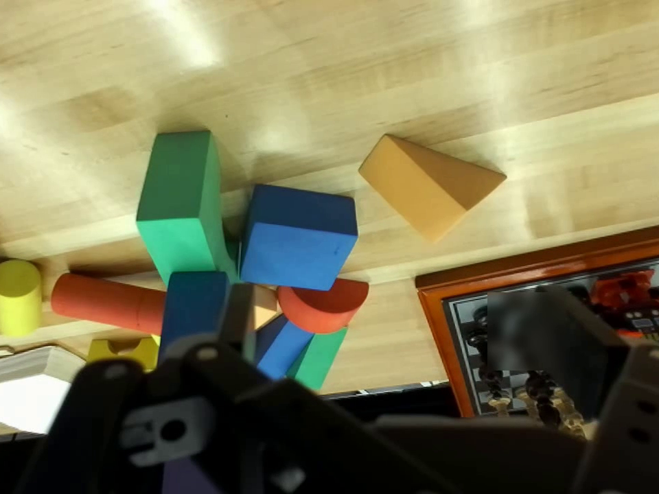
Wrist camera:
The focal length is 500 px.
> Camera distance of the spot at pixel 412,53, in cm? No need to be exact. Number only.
29
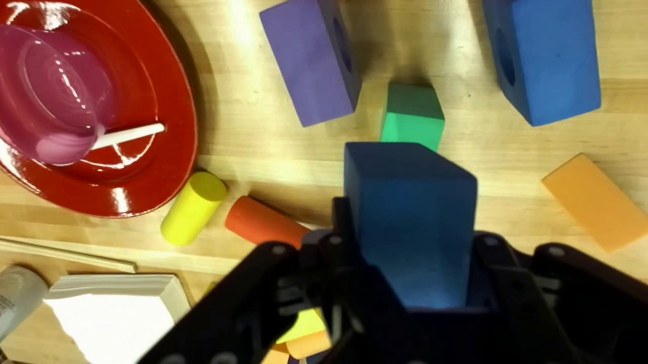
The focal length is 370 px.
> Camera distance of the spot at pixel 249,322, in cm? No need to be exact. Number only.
9
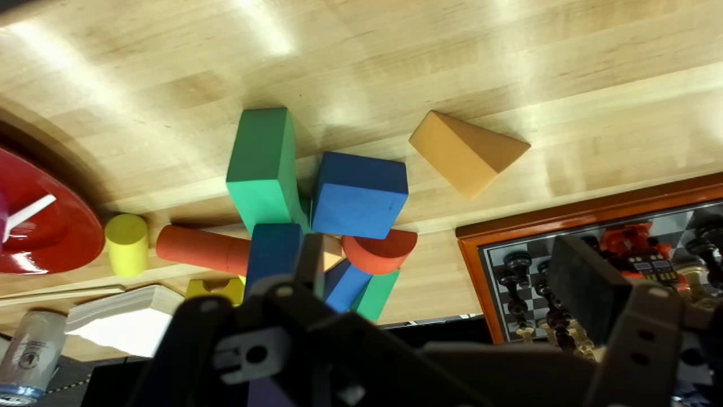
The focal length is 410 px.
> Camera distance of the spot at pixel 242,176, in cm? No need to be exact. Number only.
28
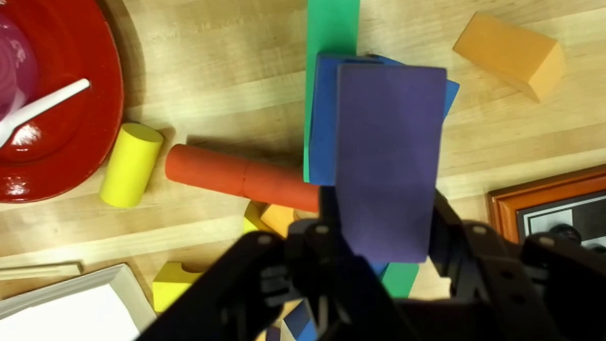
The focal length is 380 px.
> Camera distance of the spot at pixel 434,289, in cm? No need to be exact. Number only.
43
